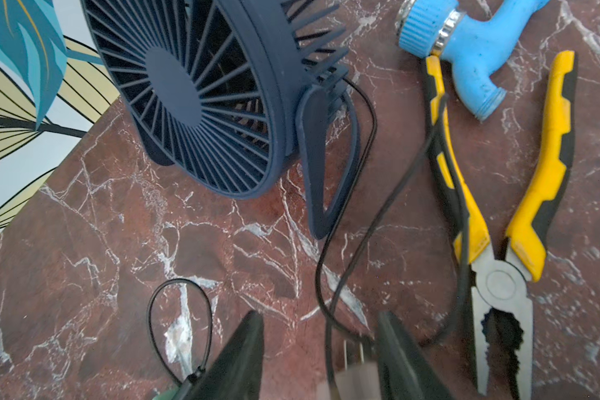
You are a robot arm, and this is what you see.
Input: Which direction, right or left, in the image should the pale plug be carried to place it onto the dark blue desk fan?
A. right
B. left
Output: B
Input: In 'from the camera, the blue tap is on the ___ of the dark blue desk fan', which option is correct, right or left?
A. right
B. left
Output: A
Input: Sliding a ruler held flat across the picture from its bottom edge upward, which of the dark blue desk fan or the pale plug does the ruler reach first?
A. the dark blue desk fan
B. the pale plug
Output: B
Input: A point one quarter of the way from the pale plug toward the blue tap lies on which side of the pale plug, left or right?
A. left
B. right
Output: B
